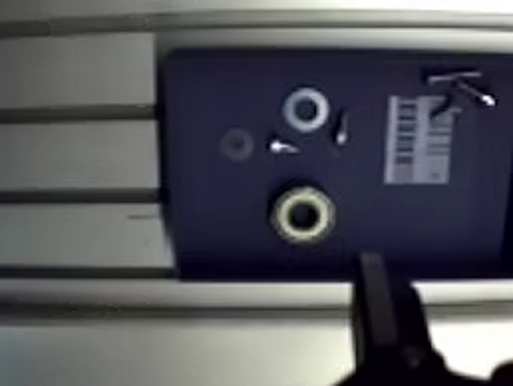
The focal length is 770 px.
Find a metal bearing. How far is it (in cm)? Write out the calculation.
Location: (305, 207)
Edge pixels: (271, 215), (335, 215)
Size in pixels = 335 − 271 = 64 px
True size ≈ 3.5 cm
Depth = focal length × true size / size in pixels = 770 × 3.5 / 64 = 42.1 cm
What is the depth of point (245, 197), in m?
0.427
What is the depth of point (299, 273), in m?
0.429
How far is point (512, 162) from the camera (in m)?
0.423
